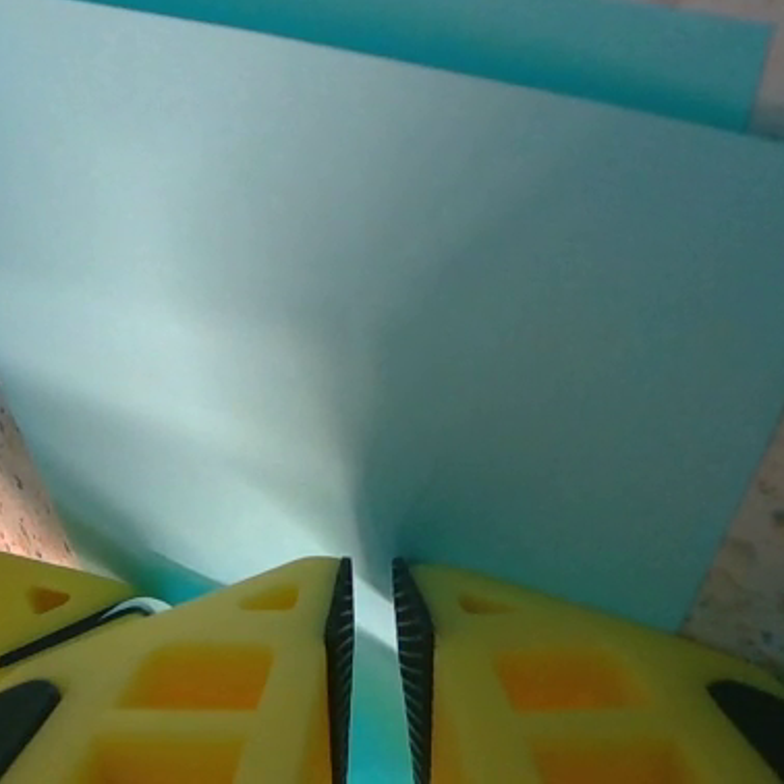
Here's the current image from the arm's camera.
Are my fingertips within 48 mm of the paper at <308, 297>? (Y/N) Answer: Y
